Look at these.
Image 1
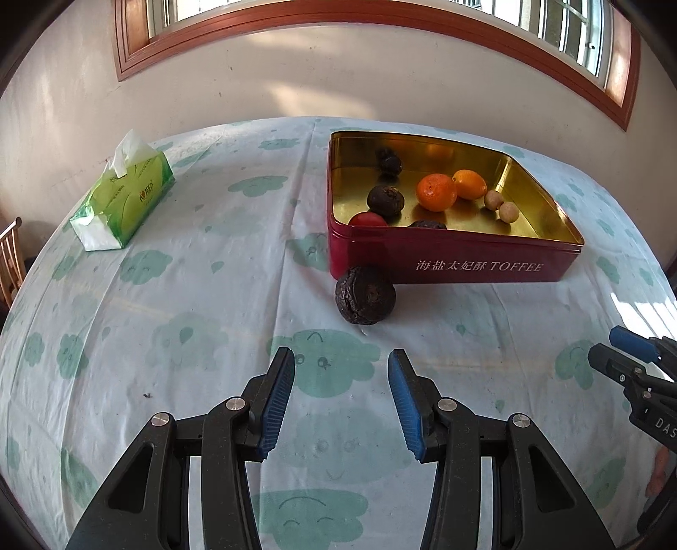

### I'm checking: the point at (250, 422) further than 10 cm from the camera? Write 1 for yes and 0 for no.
0

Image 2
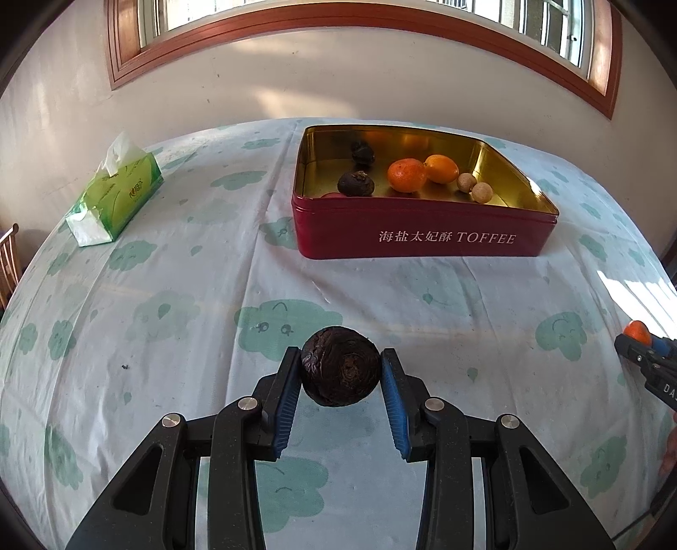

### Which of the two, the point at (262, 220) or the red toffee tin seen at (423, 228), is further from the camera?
The point at (262, 220) is further.

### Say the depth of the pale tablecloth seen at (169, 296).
17.0 cm from the camera.

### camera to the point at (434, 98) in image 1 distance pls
Its depth is about 45.8 cm.

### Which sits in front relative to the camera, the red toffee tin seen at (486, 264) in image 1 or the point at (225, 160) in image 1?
Looks like the red toffee tin seen at (486, 264) in image 1.

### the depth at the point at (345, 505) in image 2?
Roughly 9.2 cm.

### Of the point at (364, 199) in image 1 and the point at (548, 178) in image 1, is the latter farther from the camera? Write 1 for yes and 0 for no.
1

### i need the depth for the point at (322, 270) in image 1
Roughly 19.5 cm.

